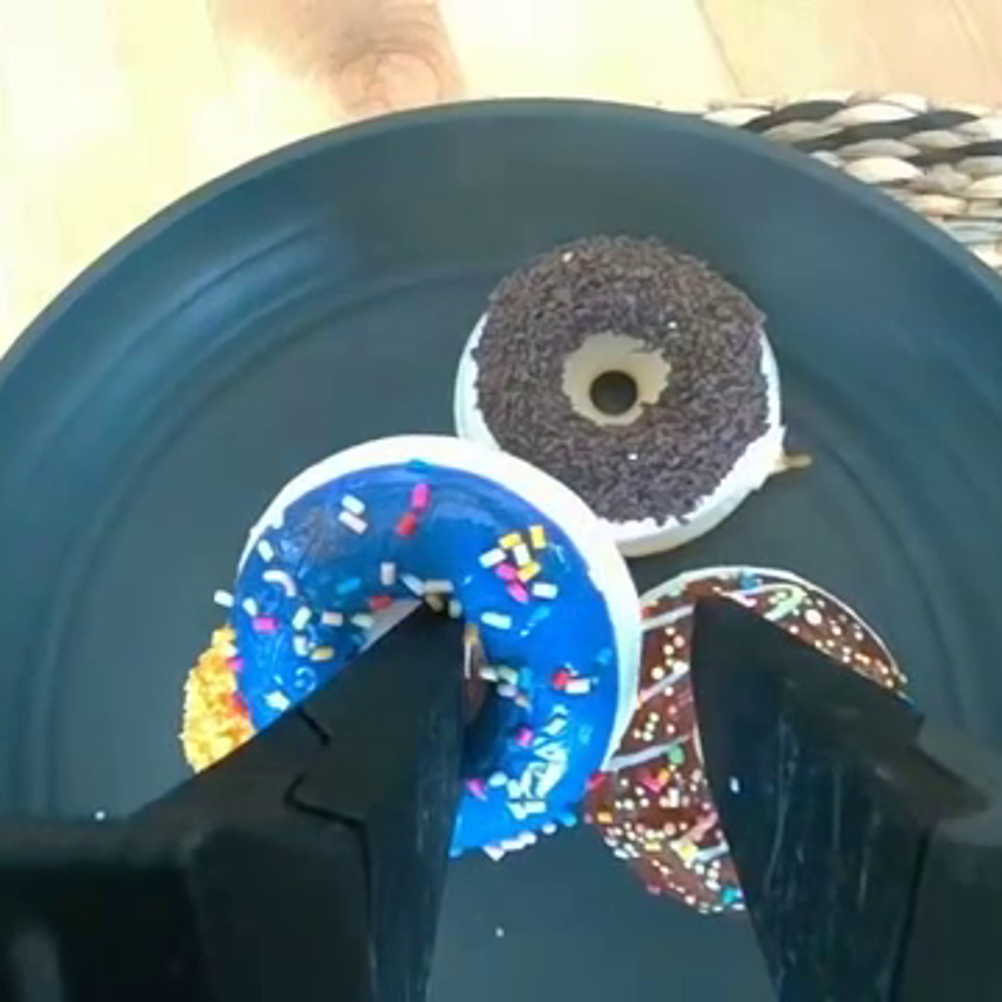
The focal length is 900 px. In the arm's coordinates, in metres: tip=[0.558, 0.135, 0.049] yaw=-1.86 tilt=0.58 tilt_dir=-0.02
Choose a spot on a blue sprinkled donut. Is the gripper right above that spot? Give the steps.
Blue sprinkled donut: pixel (421, 519)
Going straight down, the gripper lands at: (589, 650)
Error right in the picture ≈ -0.016 m
Error up in the picture ≈ 0.012 m
Picture right, in the arm's axes = (cos(yaw), sin(yaw)) = (cos(-1.86), sin(-1.86)) = (-0.285, -0.958)
Picture up, in the arm's axes = (-sin(yaw), cos(yaw)) = (0.958, -0.285)
Move = error right × picture right + error up × picture up = -0.016 × (-0.285, -0.958) + 0.012 × (0.958, -0.285) = (0.016, 0.012) m
Target = tip + move = (0.558, 0.135) + (0.016, 0.012) = (0.574, 0.147) m
Length of the move = √(0.016² + 0.012²) = 0.02000 m
Lined up (within 0.02 m)? 0.02000 ≥ 0.02, so no
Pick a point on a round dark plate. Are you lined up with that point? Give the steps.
Round dark plate: pixel (246, 346)
Going straight down, the gripper lands at: (589, 650)
Error right in the picture ≈ -0.059 m
Error up in the picture ≈ 0.050 m
Picture right, in the arm's axes = (cos(yaw), sin(yaw)) = (cos(-1.86), sin(-1.86)) = (-0.285, -0.958)
Picture up, in the arm's axes = (-sin(yaw), cos(yaw)) = (0.958, -0.285)
Move = error right × picture right + error up × picture up = -0.059 × (-0.285, -0.958) + 0.050 × (0.958, -0.285) = (0.065, 0.042) m
Target = tip + move = (0.558, 0.135) + (0.065, 0.042) = (0.623, 0.177) m
Length of the move = √(0.065² + 0.042²) = 0.077 m
Lined up (within 0.02 m)? 0.077 ≥ 0.02, so no
